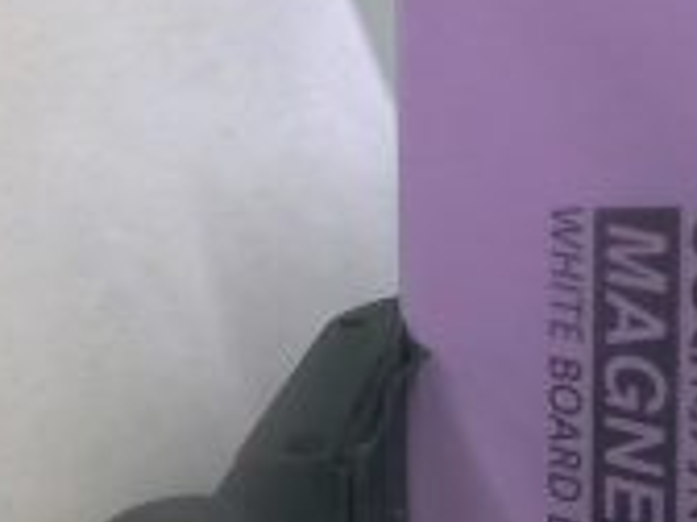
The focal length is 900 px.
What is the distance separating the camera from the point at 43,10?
0.20 meters

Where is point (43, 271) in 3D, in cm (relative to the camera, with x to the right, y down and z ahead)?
(-4.8, 0.2, 16.3)

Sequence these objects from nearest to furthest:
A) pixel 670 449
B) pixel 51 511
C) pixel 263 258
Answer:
pixel 670 449, pixel 51 511, pixel 263 258

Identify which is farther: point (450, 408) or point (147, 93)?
point (147, 93)

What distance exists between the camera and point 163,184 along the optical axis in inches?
6.86

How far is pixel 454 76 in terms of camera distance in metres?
0.09

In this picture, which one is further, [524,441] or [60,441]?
[60,441]

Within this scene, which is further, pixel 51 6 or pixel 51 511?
pixel 51 6

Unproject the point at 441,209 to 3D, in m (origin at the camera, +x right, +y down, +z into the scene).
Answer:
(0.010, -0.005, 0.093)

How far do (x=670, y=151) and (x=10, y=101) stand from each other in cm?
13.6

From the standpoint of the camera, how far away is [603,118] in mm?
85

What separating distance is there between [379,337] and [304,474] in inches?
0.93

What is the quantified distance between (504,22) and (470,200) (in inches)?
0.72

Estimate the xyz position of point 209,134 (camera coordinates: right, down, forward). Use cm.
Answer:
(-2.5, -2.4, 18.1)

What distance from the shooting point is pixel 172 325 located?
15.8cm

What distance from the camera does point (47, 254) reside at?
0.541 ft

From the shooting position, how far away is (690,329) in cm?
8.0

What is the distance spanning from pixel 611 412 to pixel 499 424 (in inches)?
0.45

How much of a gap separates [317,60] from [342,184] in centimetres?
3.3

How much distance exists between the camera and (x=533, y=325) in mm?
88

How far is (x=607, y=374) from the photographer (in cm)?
8.4

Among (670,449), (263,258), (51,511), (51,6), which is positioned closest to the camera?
(670,449)

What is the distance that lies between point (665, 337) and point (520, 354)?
0.01 meters
